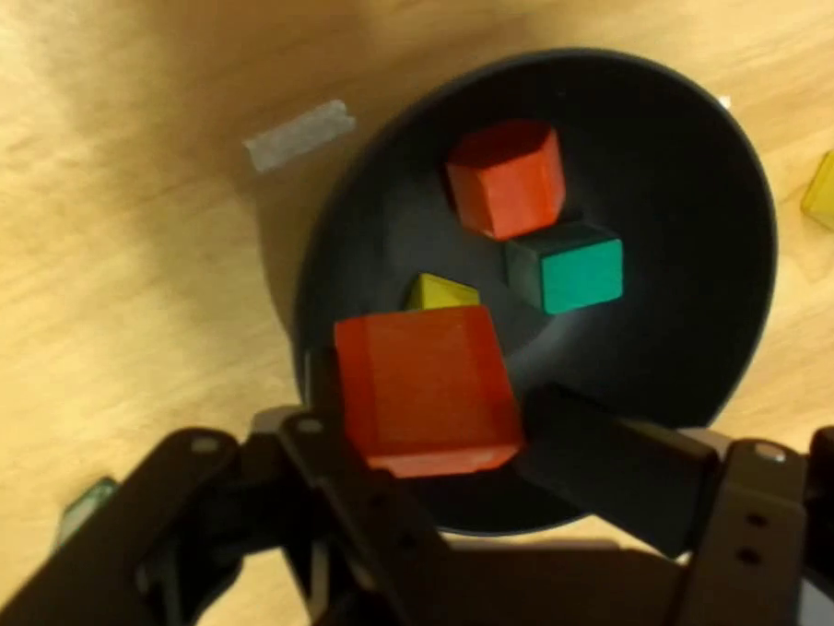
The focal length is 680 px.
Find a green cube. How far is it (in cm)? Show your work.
Pixel: (581, 276)
Edge pixels: (508, 275), (622, 260)
Apparent size = √((622 - 508)² + (275 - 260)²) = 115 px
Actual size ≈ 4.4 cm
Depth = focal length × actual size / apparent size = 680 × 4.4 / 115 = 26.0 cm
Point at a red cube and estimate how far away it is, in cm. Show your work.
Pixel: (429, 373)
Edge pixels: (419, 310), (437, 475)
Apparent size = √((437 - 419)² + (475 - 310)²) = 166 px
Actual size ≈ 4.0 cm
Depth = focal length × actual size / apparent size = 680 × 4.0 / 166 = 16.4 cm
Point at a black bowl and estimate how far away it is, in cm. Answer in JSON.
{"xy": [701, 322], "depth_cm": 25.8}
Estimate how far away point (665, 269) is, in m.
0.265
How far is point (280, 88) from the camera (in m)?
0.245
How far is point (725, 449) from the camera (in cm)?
12.2
